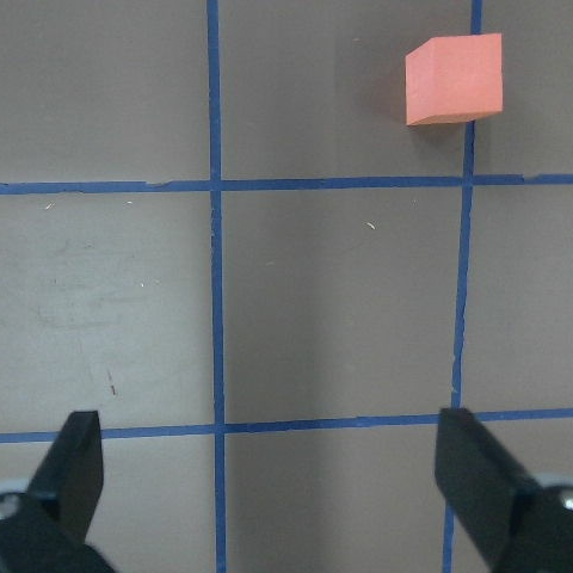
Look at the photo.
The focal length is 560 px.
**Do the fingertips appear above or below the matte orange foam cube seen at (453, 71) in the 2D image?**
below

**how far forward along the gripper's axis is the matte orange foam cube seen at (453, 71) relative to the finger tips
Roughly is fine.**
33 centimetres

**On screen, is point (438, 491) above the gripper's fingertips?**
no

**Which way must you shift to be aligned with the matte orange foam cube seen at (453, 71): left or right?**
right

